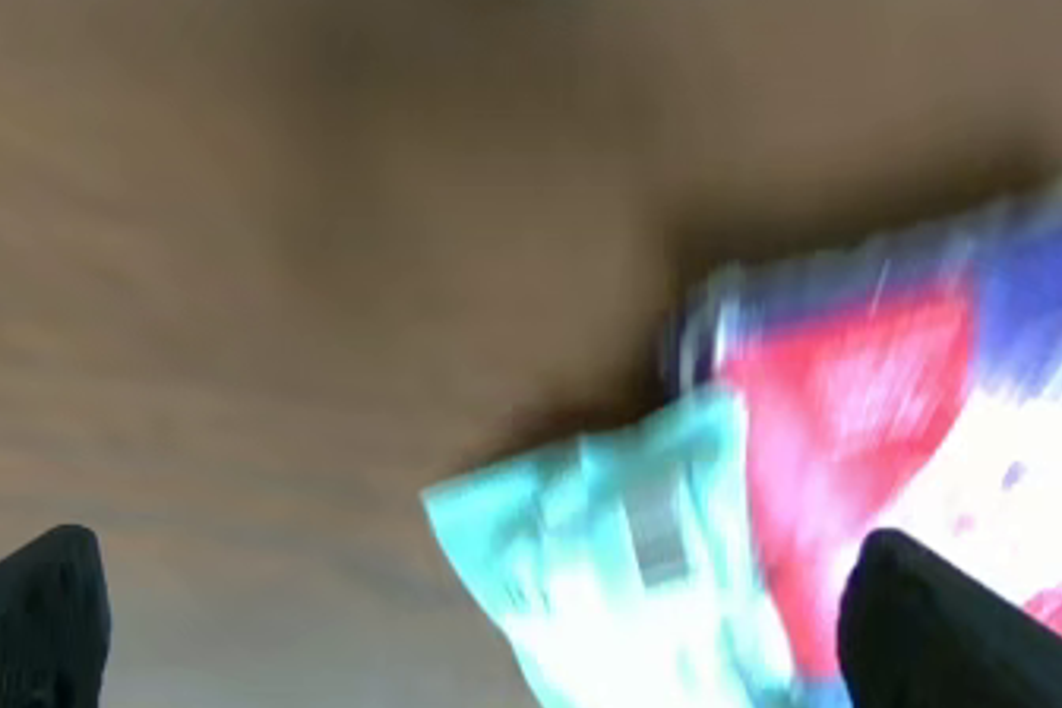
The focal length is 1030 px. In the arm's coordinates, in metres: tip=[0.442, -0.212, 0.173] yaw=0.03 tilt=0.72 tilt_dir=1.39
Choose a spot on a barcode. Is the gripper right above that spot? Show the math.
Barcode: pixel (655, 500)
Spot straight below the gripper: (335, 517)
Offset right in the picture: about 0.068 m
Offset up in the picture: about 0.005 m
Picture right, in the arm's axes = (cos(yaw), sin(yaw)) = (cos(0.03), sin(0.03)) = (1.000, 0.030)
Picture up, in the arm's axes = (-sin(yaw), cos(yaw)) = (-0.030, 1.000)
Move = offset right * picture right + offset up * picture up = 0.068 * (1.000, 0.030) + 0.005 * (-0.030, 1.000) = (0.068, 0.007) m
Goal = tip + move = (0.442, -0.212) + (0.068, 0.007) = (0.510, -0.205) m
Length of the move = sqrt(0.068^2 + 0.007^2) = 0.068 m
Lined up (within 0.02 m)? 0.068 >= 0.02, so no
